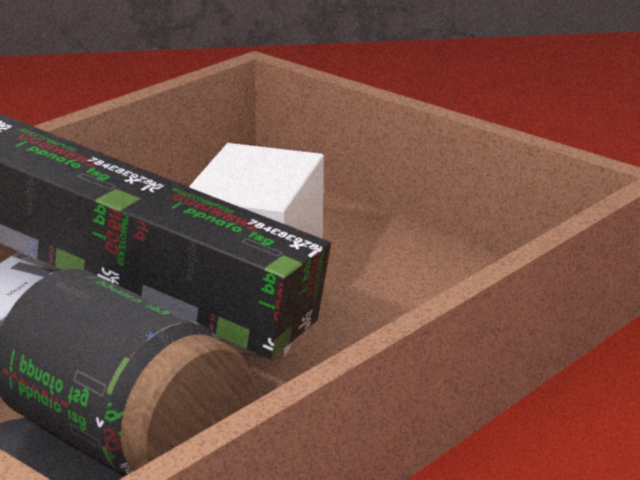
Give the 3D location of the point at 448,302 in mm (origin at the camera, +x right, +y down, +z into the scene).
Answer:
(56, 27, 627)

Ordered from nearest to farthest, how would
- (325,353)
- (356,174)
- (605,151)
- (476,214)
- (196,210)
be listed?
(196,210), (325,353), (476,214), (356,174), (605,151)

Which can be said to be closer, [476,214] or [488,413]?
[488,413]

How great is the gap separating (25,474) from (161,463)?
4.8 cm

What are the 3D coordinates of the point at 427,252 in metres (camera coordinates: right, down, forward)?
(0.062, 0.007, 0.832)

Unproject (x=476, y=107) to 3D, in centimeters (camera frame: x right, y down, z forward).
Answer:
(11.4, -9.7, 105.2)

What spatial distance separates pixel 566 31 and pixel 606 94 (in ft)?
0.475

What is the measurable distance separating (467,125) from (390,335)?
24.6 cm

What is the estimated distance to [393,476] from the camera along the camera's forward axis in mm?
627

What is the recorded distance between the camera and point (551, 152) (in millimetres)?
783

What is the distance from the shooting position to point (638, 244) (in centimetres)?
74.6

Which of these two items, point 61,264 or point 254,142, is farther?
point 254,142

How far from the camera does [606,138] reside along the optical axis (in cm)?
100.0

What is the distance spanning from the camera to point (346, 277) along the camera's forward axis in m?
0.802

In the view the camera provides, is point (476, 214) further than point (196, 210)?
Yes

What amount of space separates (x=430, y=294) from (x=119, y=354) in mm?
242

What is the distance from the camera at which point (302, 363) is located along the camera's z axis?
719 mm

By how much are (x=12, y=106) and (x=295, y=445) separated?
55.5 cm

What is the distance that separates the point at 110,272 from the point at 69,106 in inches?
15.87

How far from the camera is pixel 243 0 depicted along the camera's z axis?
3.786ft

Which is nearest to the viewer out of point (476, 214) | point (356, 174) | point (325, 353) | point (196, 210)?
point (196, 210)

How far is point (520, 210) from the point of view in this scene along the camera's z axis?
2.660 ft

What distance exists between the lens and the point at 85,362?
59.6cm
